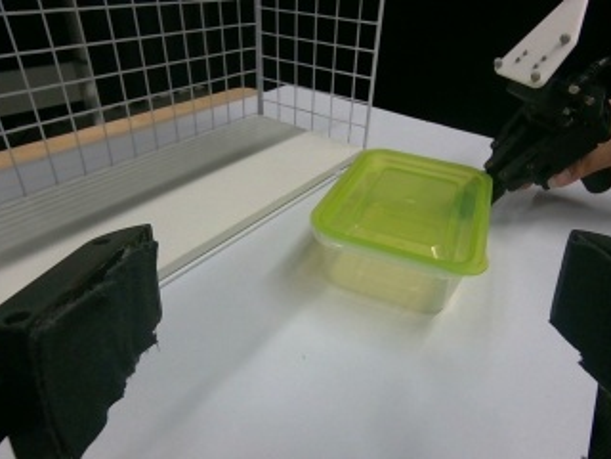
Between the point at <58, 217> and the lime-green lid near <403, 205>, the one that comes first in depth is the point at <58, 217>.
Relative to the camera, the point at <510, 366> sits at a depth of 238 mm.
The point at <60, 400> sits 60 mm from the camera.
